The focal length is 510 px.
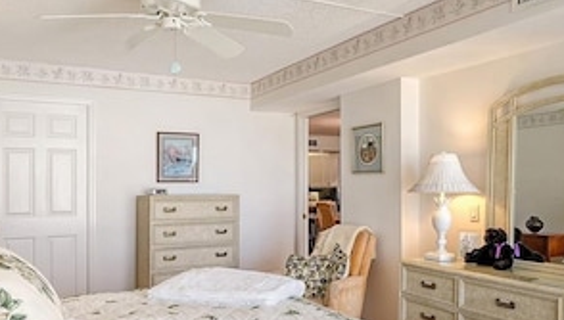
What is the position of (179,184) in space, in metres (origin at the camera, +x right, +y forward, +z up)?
(-1.05, 5.11, -0.26)

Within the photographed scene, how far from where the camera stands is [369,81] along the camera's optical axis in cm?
398

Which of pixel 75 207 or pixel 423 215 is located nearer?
pixel 423 215

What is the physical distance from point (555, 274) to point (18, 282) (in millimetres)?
2719

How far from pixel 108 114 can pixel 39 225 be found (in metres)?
1.20

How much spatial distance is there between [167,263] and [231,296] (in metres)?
2.32

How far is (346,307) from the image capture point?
3651 mm

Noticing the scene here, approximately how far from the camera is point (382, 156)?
406 cm

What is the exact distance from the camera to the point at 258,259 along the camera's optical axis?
5516mm

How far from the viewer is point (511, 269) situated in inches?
119

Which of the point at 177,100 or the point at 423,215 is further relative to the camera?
the point at 177,100

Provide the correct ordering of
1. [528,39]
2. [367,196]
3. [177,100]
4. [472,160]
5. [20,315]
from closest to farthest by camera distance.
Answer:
[20,315], [528,39], [472,160], [367,196], [177,100]

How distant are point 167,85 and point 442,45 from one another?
2.90 metres

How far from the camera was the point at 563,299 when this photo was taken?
249cm

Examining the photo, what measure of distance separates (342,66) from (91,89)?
7.78 feet

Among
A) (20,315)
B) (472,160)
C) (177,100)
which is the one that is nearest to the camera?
(20,315)

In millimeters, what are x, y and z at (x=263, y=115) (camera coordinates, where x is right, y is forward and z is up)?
(-212, 5588, 477)

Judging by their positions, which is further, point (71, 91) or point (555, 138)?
point (71, 91)

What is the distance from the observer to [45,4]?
9.89ft

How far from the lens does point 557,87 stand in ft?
9.88

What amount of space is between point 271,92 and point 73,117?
188cm

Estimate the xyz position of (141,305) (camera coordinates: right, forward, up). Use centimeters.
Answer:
(-67, 236, -70)

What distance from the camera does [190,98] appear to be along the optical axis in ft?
17.1
